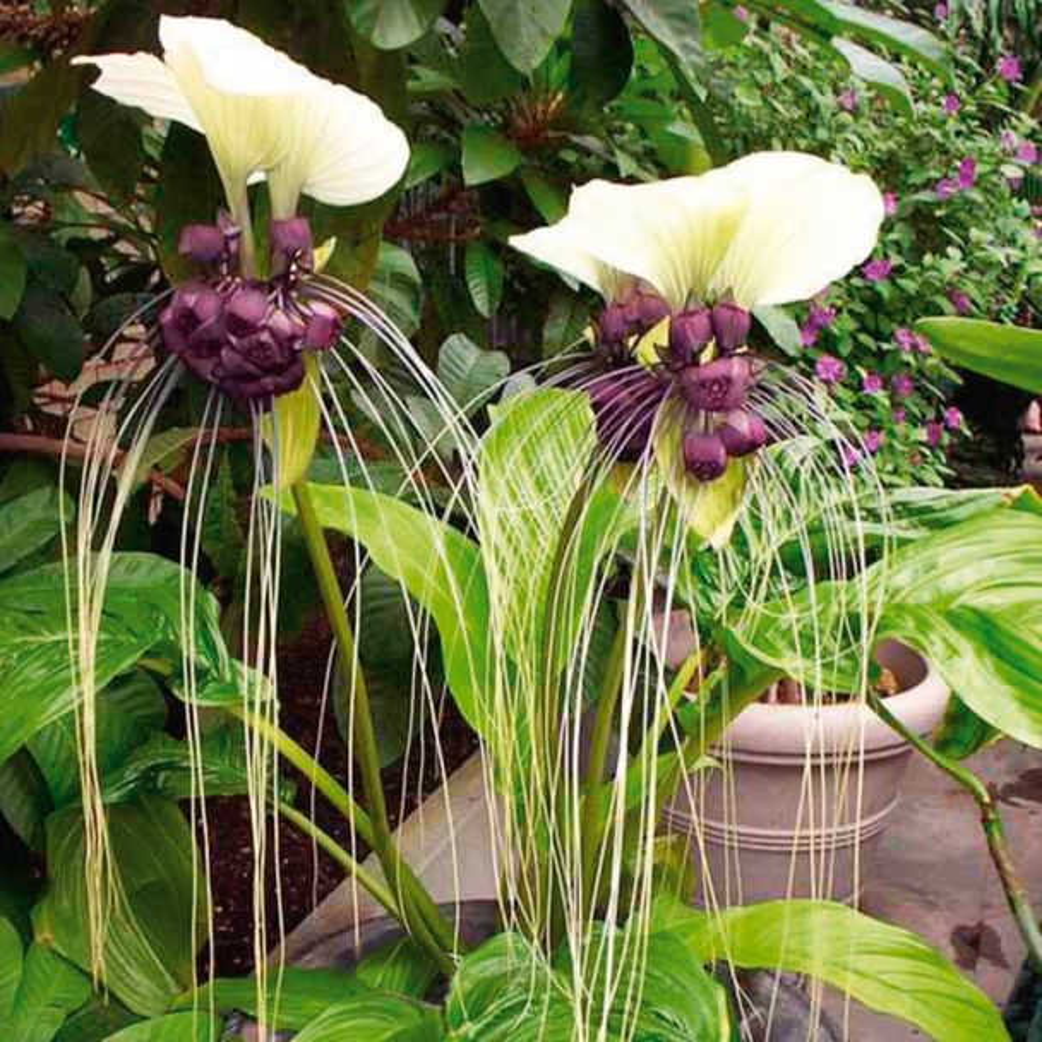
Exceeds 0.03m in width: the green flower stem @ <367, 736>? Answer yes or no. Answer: No
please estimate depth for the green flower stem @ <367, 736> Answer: 1.53m
